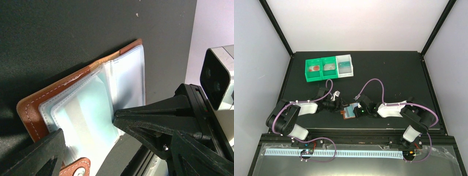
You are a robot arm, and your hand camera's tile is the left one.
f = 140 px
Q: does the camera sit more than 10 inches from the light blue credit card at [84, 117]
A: Nope
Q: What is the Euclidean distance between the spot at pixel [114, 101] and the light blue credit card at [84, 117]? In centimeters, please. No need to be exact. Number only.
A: 5
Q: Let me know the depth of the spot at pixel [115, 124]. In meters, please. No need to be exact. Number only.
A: 0.15
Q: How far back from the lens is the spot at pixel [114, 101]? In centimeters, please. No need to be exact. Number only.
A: 15
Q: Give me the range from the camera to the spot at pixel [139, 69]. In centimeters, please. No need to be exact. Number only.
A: 19
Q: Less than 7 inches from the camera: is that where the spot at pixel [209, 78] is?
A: Yep
